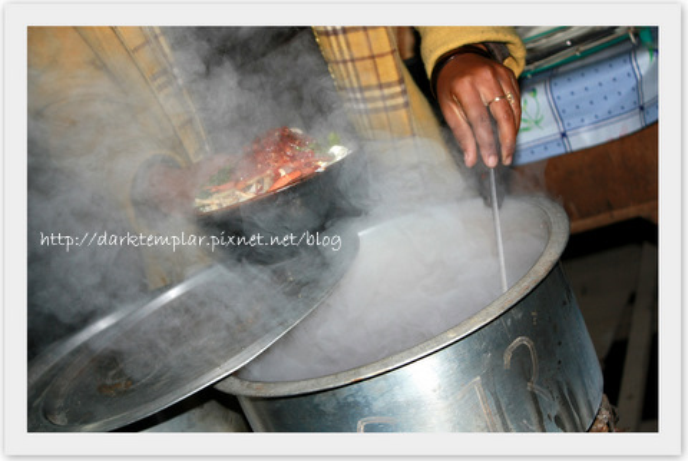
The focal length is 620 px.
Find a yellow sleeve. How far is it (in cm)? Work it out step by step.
Pixel: (470, 36)
Edge pixels: (422, 40), (525, 47)
Span in the image = √((525 − 422)² + (47 − 40)²) = 103 px
Physical span ≈ 12.5 cm
Distance = focal length × physical span ÷ span in the image = 620 × 12.5 ÷ 103 = 75.2 cm
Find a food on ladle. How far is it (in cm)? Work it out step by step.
Pixel: (268, 168)
Edge pixels: (195, 201), (337, 138)
Span in the image = √((337 − 195)² + (201 − 138)²) = 155 px
Physical span ≈ 19.2 cm
Distance = focal length × physical span ÷ span in the image = 620 × 19.2 ÷ 155 = 76.8 cm
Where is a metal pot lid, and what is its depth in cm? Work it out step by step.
Pixel: (178, 341)
Edge pixels: (29, 413), (356, 252)
Span in the image = √((356 − 29)² + (413 − 252)²) = 364 px
Physical span ≈ 38.6 cm
Distance = focal length × physical span ÷ span in the image = 620 × 38.6 ÷ 364 = 65.7 cm
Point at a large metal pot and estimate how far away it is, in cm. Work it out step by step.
Pixel: (460, 368)
Edge pixels: (251, 425), (586, 331)
Span in the image = √((586 − 251)² + (425 − 331)²) = 348 px
Physical span ≈ 31.0 cm
Distance = focal length × physical span ÷ span in the image = 620 × 31.0 ÷ 348 = 55.2 cm
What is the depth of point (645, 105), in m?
1.08
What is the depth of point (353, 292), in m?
0.84
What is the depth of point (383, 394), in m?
0.54
